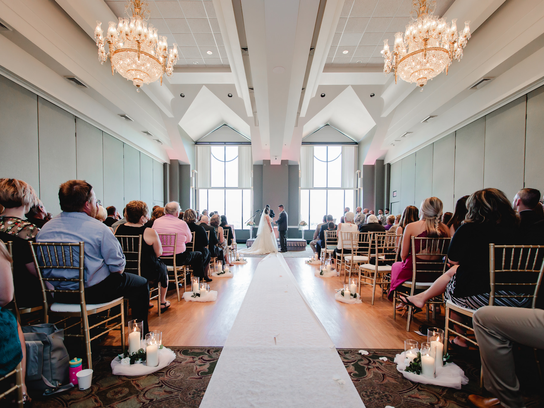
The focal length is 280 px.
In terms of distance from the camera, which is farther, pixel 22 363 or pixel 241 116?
pixel 241 116

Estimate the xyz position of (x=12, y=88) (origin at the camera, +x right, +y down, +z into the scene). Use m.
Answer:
(-4.03, -1.80, 4.37)

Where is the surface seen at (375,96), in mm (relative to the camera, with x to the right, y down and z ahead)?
(3195, -3308, 8574)

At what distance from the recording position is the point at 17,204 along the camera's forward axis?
2.07 metres

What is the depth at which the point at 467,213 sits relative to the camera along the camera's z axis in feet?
6.92

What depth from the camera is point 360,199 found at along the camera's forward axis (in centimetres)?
1190

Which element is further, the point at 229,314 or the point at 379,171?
the point at 379,171

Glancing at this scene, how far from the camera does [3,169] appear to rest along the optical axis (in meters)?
4.17

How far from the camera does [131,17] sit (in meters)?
4.13

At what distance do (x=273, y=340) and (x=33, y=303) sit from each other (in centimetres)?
183

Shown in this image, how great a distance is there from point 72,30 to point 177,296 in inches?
194

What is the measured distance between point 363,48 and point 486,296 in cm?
629

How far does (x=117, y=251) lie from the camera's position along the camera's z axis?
6.80 feet

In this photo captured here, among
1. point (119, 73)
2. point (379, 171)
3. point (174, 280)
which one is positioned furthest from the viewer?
point (379, 171)

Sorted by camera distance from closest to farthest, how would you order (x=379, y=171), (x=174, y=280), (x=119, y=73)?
(x=174, y=280)
(x=119, y=73)
(x=379, y=171)

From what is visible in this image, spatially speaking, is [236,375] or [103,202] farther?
[103,202]

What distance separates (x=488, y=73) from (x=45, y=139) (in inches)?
316

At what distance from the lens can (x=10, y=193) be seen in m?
2.02

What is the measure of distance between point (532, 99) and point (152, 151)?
985cm

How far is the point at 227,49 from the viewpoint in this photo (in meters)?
5.69

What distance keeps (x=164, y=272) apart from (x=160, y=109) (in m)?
7.00

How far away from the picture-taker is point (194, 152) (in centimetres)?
1264

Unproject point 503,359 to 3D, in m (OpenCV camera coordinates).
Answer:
(1.27, 0.85, 1.52)
